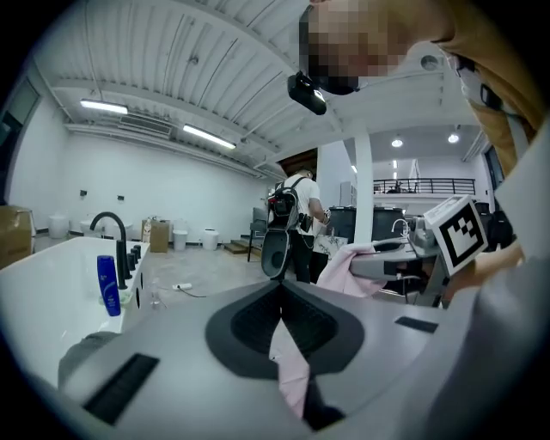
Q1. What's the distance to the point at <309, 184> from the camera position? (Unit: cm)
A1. The point at <309, 184> sits about 123.1 cm away.

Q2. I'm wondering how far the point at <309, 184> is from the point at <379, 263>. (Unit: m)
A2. About 1.175 m apart.

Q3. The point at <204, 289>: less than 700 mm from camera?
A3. No

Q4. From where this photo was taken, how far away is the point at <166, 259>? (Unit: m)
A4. Around 1.881 m.

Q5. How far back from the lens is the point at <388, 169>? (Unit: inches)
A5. 230.5 in.

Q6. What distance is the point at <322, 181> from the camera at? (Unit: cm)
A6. The camera is 252.4 cm from the point at <322, 181>.

